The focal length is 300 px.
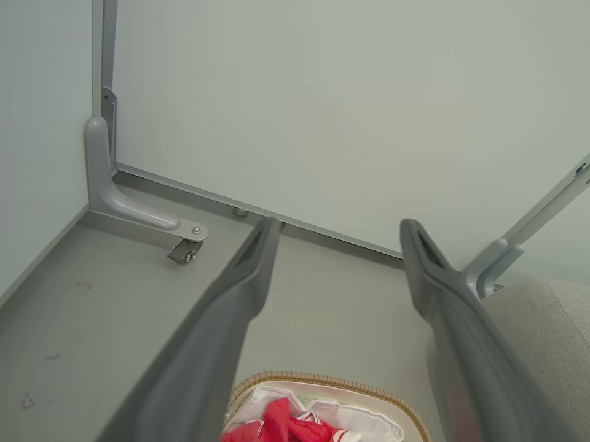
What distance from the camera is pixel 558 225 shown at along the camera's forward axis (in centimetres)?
71.3

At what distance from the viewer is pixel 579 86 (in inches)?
19.31

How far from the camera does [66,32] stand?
0.361m

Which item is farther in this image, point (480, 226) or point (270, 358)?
point (480, 226)

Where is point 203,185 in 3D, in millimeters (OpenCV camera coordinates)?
(-203, -82, 706)

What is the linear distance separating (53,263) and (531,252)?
1.131m

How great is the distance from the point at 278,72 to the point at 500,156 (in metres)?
0.501

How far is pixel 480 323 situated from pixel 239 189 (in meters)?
0.670

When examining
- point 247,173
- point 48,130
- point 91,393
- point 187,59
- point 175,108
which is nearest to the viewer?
point 48,130

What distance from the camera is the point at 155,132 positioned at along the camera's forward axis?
626 mm

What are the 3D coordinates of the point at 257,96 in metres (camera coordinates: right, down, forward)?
(-0.068, -0.234, 0.561)

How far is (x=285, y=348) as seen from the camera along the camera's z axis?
1.954 ft

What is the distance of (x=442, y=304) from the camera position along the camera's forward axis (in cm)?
6.8

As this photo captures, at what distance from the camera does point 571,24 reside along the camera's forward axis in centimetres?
42.4

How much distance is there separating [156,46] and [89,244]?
39.1cm

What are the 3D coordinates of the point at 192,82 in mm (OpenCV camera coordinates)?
(-184, -252, 554)

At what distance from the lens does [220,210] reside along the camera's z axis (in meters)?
0.807

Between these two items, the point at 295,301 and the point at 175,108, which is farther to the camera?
the point at 295,301

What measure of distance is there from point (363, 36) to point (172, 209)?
564mm

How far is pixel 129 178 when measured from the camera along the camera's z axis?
30.61 inches

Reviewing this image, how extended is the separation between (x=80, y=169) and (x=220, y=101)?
0.257m

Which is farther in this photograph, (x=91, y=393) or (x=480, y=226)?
(x=480, y=226)

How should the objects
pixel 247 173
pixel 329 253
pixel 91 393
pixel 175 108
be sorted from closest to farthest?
pixel 91 393, pixel 175 108, pixel 247 173, pixel 329 253
